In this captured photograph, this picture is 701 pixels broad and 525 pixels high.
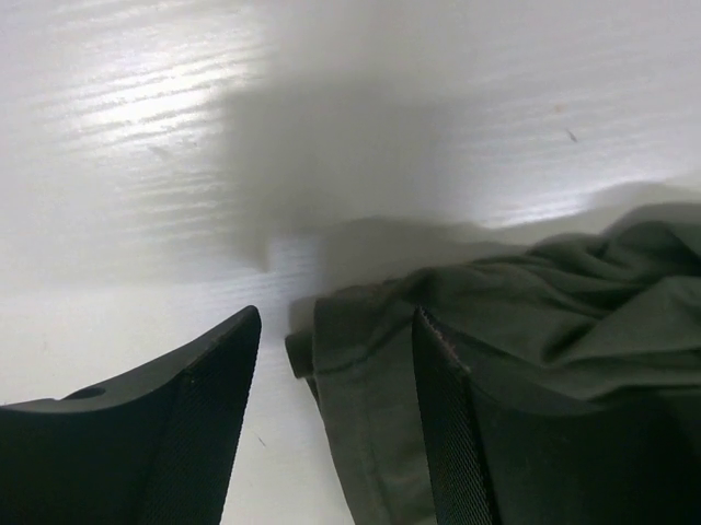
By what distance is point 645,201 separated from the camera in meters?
0.165

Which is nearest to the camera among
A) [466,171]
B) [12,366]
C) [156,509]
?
[156,509]

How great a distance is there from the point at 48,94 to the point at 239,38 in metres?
0.061

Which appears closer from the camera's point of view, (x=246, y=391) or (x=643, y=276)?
(x=246, y=391)

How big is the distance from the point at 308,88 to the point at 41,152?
8.9 centimetres

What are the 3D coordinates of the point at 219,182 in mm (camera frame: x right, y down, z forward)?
(-45, -29, 148)

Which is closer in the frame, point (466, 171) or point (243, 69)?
point (243, 69)

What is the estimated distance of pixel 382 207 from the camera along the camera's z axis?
157mm

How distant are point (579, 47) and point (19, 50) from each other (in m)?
0.172

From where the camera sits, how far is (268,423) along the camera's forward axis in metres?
0.203

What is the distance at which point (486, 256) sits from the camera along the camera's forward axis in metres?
0.170

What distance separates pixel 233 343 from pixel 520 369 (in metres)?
0.104

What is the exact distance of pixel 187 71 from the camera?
131 mm

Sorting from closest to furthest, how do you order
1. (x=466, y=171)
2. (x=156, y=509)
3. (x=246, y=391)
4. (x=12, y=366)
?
(x=156, y=509), (x=246, y=391), (x=466, y=171), (x=12, y=366)

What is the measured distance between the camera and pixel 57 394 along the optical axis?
0.184 meters

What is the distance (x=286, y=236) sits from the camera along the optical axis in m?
0.159

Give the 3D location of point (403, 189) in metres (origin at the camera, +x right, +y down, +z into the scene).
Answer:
(0.019, -0.028, 0.155)

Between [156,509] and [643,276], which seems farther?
[643,276]

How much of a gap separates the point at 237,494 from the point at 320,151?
186 mm

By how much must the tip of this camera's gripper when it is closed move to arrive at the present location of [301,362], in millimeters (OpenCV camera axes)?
(-14, 22, 24)

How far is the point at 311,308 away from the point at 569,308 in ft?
0.321

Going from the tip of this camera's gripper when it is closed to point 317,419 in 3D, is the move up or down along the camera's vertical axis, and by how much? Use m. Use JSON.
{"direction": "down", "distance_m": 0.056}

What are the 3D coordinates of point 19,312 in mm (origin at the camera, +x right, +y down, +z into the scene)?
(-128, 18, 164)

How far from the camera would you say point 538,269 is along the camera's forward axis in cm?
16.0

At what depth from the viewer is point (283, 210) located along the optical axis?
154mm

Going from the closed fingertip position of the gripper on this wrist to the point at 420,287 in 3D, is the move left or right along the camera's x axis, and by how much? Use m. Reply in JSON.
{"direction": "right", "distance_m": 0.031}

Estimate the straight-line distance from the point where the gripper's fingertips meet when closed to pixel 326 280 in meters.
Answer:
0.023
